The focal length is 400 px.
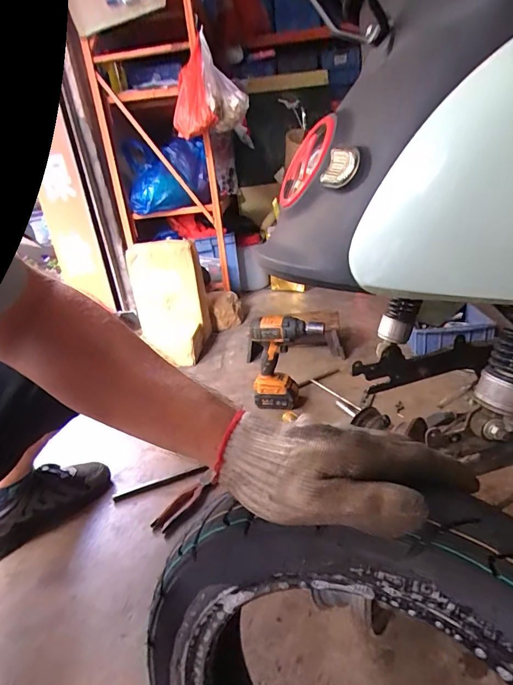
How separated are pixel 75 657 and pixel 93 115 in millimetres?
1708

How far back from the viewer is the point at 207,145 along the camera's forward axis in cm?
157.8

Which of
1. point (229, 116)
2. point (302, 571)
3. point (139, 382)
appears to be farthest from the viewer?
point (229, 116)

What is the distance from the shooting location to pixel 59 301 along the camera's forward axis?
1.101 feet

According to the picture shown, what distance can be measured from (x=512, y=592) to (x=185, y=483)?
69.8 cm

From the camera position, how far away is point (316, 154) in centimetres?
50.2

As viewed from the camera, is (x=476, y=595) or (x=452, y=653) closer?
(x=476, y=595)

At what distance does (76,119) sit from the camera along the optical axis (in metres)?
1.50

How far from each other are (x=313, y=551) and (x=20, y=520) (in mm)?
696

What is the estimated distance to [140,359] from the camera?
31.3 cm

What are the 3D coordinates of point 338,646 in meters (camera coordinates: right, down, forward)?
(0.106, 0.393, 0.520)

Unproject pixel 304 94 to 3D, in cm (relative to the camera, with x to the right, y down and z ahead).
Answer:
(28.7, -149.9, 242.9)

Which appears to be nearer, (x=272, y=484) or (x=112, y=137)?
(x=272, y=484)

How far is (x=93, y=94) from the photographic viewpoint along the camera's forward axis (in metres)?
1.54

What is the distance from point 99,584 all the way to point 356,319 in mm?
1200

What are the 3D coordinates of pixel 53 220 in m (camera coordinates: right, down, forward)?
(-0.820, -0.491, 1.623)

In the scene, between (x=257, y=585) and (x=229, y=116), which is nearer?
(x=257, y=585)

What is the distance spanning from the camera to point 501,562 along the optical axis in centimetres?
22.0

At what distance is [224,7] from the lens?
7.483ft

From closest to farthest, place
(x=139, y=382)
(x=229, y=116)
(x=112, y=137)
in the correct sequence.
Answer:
(x=139, y=382) → (x=229, y=116) → (x=112, y=137)

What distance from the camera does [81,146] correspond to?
1503 millimetres

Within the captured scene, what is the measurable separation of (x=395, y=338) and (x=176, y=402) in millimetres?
434

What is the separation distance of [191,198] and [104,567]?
1.37m
